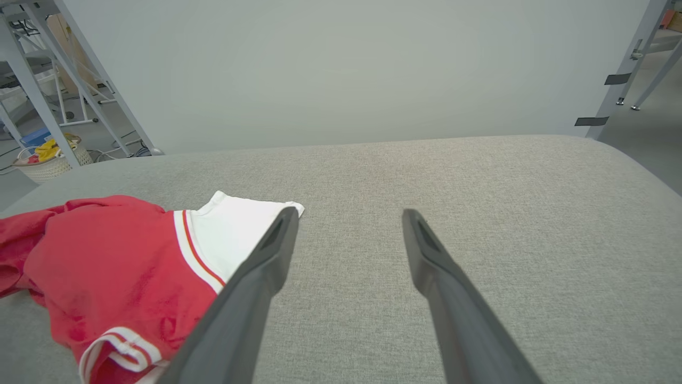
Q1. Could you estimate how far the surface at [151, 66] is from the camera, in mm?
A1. Roughly 624 mm

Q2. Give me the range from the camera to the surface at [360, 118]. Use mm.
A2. Roughly 632 mm

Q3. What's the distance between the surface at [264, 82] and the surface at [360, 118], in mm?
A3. Roughly 242 mm

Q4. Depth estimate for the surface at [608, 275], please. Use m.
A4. Roughly 0.217 m

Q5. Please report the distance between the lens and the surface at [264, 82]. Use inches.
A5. Roughly 23.9 in

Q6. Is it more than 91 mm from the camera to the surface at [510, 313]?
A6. Yes

